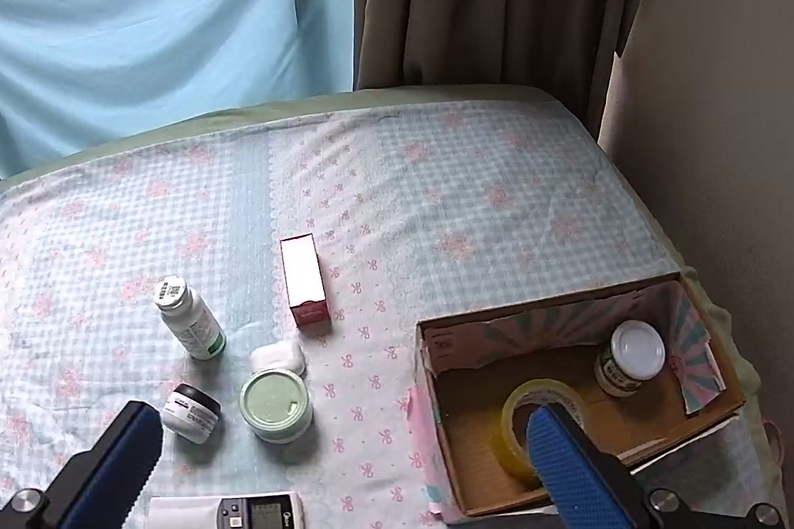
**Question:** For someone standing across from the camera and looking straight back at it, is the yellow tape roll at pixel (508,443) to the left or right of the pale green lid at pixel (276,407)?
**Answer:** left

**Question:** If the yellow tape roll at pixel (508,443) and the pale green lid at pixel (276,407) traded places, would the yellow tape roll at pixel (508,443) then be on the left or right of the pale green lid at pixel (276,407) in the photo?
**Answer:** left

